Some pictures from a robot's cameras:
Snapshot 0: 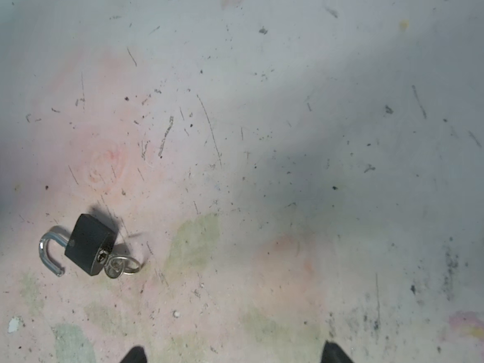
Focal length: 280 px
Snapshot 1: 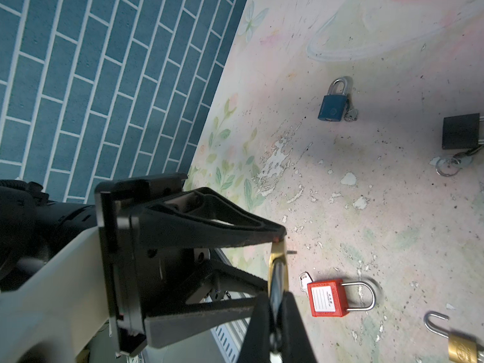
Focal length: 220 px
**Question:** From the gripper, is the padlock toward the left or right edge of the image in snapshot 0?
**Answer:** Left

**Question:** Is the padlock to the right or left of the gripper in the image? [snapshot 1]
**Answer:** Right

